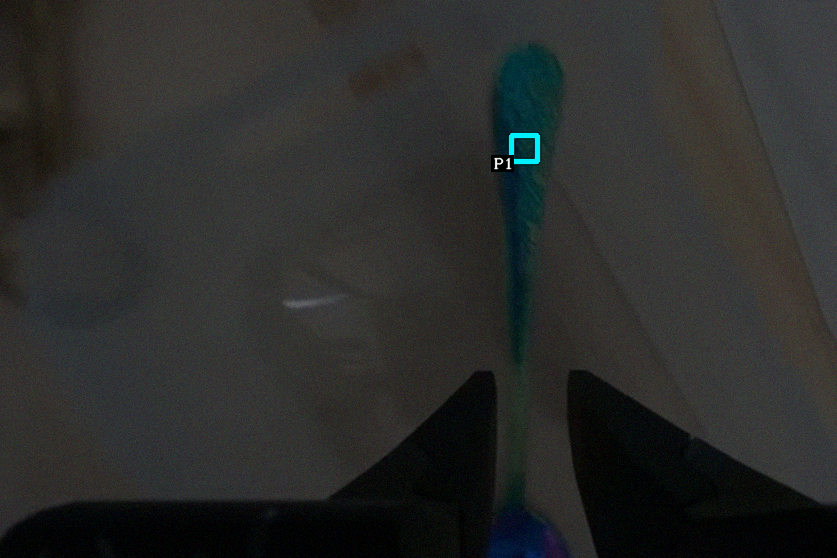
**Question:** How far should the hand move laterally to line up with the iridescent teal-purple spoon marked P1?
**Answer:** left 0.001 m

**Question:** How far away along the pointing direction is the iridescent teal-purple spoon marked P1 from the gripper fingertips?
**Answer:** 0.055 m

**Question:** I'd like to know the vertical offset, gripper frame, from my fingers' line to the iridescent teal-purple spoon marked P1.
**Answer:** up 0.043 m

